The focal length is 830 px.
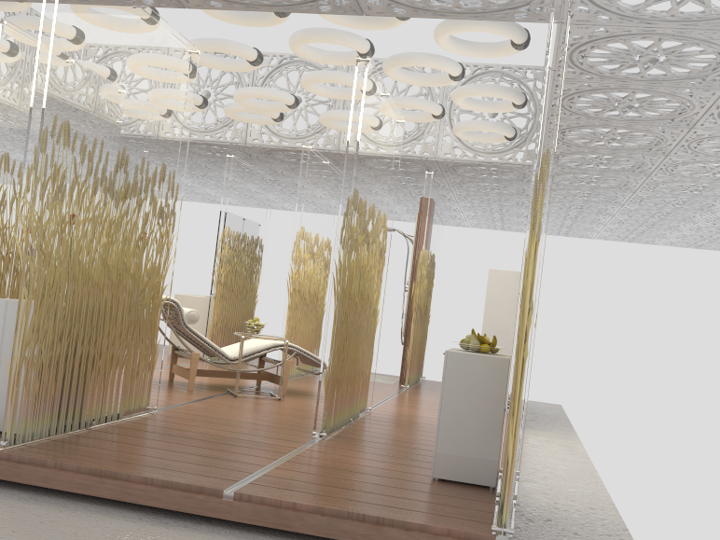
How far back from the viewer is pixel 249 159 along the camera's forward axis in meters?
11.7

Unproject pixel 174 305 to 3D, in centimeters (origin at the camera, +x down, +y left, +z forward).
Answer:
(31, 162, 721)

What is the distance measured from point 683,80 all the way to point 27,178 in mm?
4500

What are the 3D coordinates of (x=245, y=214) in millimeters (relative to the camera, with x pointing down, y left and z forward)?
(-731, 1521, 10988)

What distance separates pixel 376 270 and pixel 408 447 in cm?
167

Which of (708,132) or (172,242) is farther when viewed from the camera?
(708,132)

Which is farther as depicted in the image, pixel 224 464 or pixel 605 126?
pixel 605 126

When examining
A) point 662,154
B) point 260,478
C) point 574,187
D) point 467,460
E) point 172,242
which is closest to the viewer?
point 260,478

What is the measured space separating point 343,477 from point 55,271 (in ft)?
6.20

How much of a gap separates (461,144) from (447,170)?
690 mm

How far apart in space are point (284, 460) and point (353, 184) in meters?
1.93

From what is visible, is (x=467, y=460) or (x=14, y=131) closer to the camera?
(x=467, y=460)

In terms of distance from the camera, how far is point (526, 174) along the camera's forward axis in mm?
10461

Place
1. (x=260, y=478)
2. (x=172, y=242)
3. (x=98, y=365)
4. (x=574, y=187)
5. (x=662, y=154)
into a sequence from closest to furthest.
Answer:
(x=260, y=478), (x=98, y=365), (x=172, y=242), (x=662, y=154), (x=574, y=187)

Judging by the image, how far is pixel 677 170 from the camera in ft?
30.1

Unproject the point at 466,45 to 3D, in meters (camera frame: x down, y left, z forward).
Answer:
(-1.77, -0.84, 6.59)

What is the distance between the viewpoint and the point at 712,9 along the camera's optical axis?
15.4 feet

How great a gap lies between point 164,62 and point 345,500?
3110 millimetres

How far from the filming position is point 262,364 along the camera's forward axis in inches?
325

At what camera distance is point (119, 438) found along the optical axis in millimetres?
4721

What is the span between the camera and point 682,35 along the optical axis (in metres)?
5.15

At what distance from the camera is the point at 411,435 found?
6.21m

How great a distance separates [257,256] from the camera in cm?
1167
